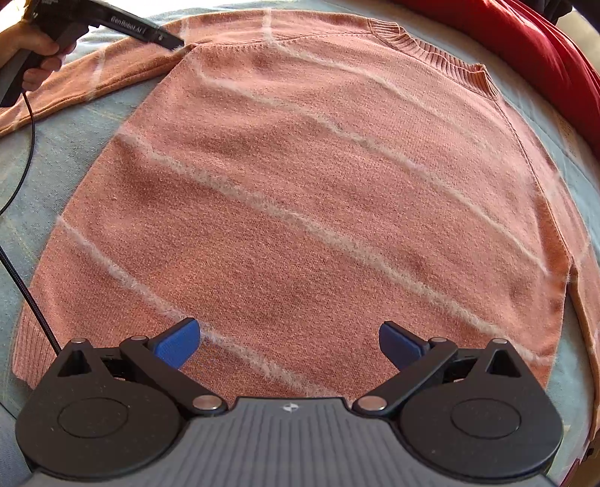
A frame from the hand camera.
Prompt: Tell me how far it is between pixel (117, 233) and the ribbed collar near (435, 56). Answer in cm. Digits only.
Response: 39.5

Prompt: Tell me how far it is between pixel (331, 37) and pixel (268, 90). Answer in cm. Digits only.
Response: 12.6

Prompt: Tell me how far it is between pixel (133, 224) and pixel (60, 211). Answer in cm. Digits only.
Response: 8.6

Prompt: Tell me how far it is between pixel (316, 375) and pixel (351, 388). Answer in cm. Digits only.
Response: 2.4

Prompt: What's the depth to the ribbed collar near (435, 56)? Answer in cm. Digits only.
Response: 25.0

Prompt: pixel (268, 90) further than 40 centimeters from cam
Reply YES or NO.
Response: NO.

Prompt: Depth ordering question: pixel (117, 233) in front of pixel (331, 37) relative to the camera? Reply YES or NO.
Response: YES.

